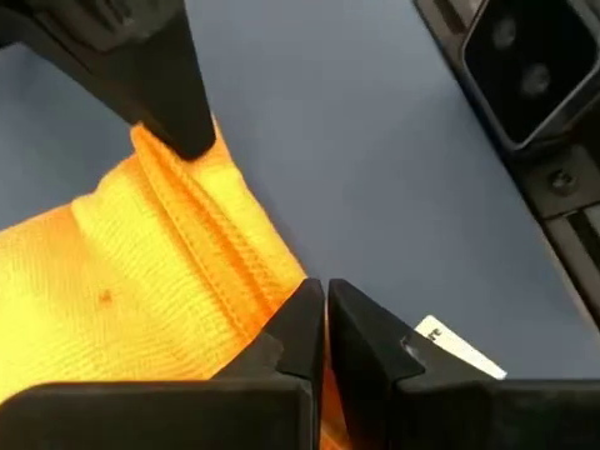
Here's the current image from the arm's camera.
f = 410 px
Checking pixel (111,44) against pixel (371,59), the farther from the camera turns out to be pixel (371,59).
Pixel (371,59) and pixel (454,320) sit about 0.106 m from each other.
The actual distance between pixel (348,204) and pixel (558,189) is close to 0.065 m.
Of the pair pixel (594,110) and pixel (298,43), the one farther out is pixel (298,43).
